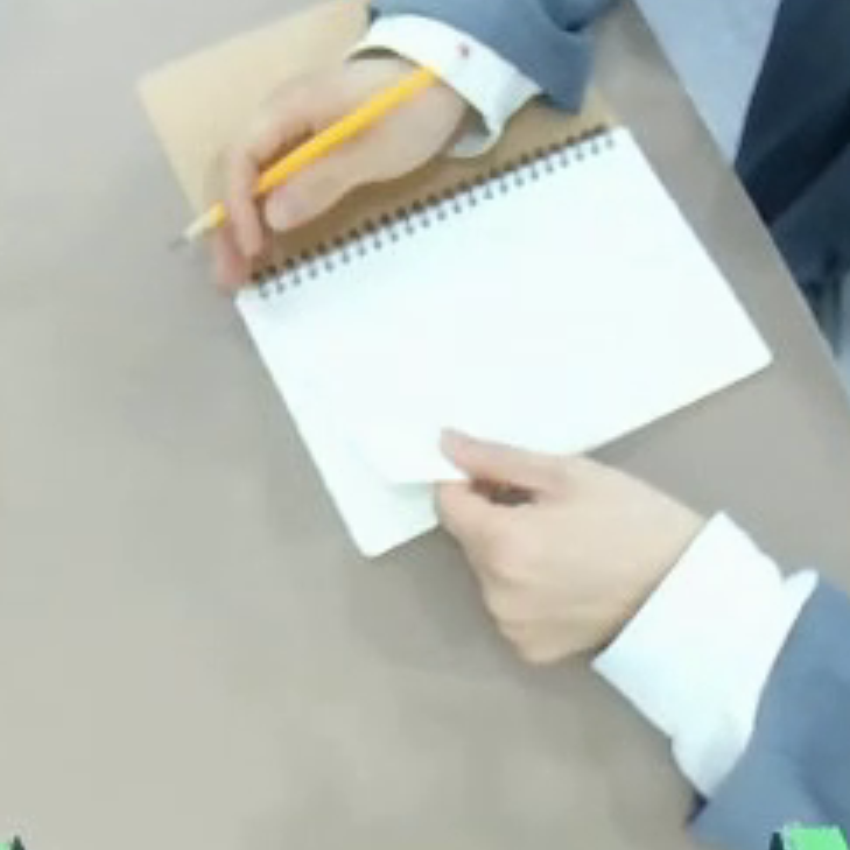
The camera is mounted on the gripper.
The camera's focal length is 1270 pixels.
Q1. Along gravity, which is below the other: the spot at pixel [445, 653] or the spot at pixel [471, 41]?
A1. spot at pixel [445, 653]

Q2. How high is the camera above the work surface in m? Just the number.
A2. 0.534

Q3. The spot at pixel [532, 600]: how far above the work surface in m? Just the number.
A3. 0.052

